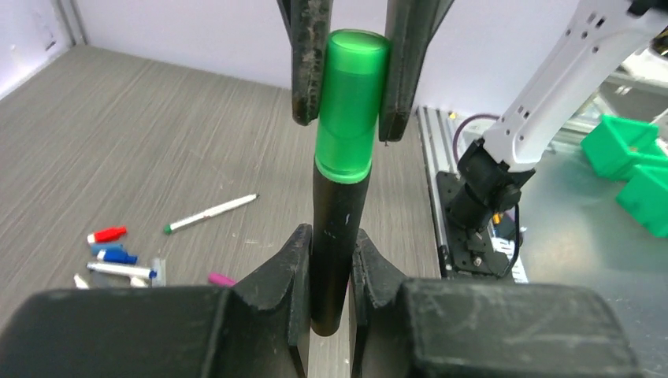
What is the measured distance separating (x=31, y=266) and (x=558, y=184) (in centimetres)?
85.1

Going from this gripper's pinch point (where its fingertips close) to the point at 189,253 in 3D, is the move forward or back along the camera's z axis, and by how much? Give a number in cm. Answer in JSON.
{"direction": "forward", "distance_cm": 28.0}

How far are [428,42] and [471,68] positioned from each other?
27.89 inches

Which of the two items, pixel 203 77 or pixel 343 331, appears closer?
pixel 343 331

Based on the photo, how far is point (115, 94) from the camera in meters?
0.605

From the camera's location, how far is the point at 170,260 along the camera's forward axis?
0.419m

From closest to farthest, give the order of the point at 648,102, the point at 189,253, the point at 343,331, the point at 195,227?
the point at 343,331
the point at 189,253
the point at 195,227
the point at 648,102

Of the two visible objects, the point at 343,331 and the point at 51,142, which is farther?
the point at 51,142

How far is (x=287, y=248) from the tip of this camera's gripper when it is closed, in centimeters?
4.0

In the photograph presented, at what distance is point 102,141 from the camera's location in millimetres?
524

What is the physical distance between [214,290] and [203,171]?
525mm

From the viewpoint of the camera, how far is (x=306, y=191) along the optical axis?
537 mm

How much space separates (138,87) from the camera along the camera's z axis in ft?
2.061

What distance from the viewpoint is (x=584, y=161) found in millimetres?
747

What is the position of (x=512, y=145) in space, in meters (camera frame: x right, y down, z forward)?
(0.213, -0.055, 0.403)

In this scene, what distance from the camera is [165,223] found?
0.452 metres

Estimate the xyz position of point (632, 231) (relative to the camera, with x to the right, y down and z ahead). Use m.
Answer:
(0.552, 0.074, 0.621)

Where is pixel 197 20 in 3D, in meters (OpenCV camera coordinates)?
(-0.258, -0.323, 0.640)

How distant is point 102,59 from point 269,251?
548 millimetres

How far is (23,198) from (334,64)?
1.778 feet

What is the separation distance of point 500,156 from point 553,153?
43.3 centimetres

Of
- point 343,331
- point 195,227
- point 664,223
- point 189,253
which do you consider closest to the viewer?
point 343,331

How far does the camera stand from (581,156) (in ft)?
2.500

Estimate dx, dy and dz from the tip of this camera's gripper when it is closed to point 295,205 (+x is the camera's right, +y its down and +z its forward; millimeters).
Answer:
(-55, 3, 365)

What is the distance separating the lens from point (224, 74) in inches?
28.06

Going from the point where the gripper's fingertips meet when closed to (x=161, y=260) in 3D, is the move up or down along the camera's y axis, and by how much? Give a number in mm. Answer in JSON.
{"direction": "down", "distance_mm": 67}

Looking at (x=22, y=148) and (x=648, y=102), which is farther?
(x=648, y=102)
